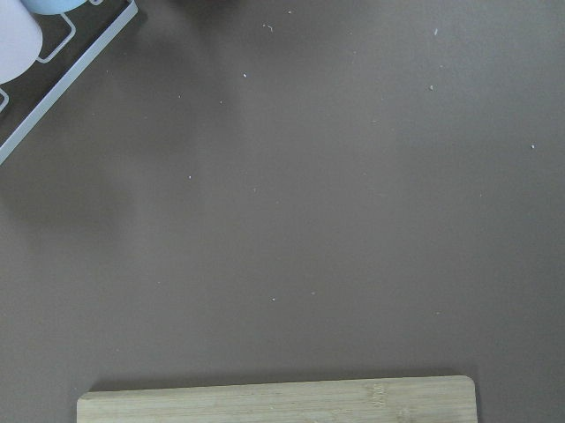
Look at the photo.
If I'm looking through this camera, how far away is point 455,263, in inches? approx. 15.0 inches
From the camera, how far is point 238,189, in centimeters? approx. 38.0 centimeters
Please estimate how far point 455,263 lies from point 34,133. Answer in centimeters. approx. 40.7 centimeters
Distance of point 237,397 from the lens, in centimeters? approx. 33.9 centimeters
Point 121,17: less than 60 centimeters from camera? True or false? true
